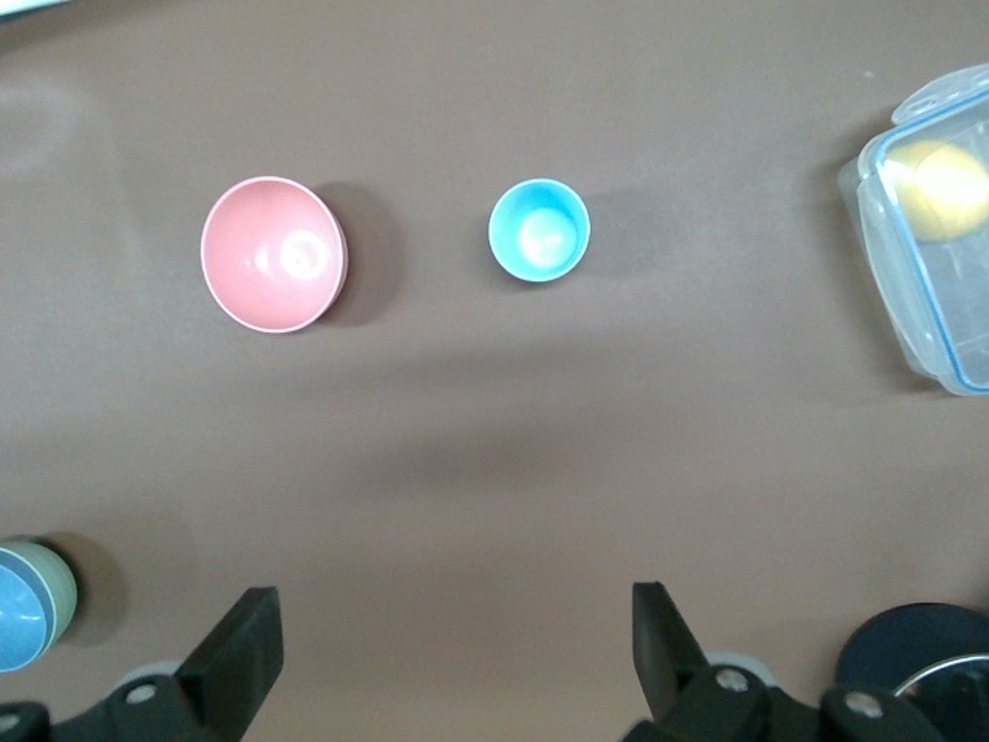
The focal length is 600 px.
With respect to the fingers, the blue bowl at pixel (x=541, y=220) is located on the right.
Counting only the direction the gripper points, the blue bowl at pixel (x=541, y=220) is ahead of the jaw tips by 15.0 in.
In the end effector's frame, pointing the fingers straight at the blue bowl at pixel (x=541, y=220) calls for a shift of 2.1 in right and 6.0 in up.
